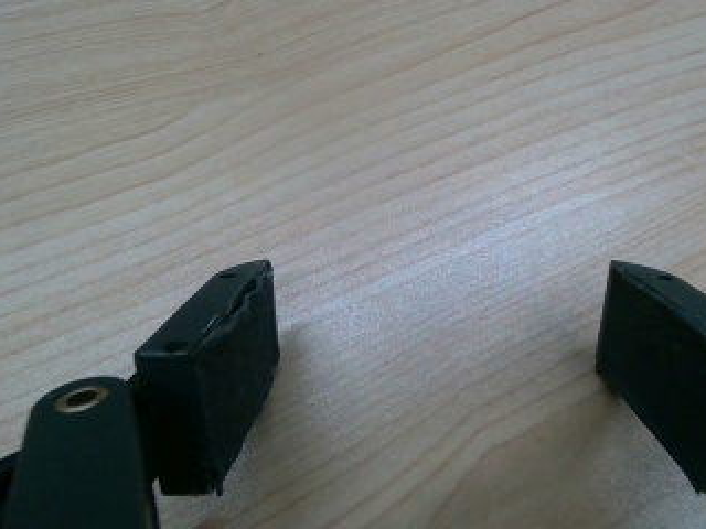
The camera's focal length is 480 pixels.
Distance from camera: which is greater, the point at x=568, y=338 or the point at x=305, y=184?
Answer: the point at x=305, y=184
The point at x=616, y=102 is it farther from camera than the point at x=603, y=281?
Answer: yes
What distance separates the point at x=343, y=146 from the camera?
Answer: 13.7 centimeters
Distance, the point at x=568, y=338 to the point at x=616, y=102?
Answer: 8.0 centimeters
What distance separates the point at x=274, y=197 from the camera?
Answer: 13.0 centimeters
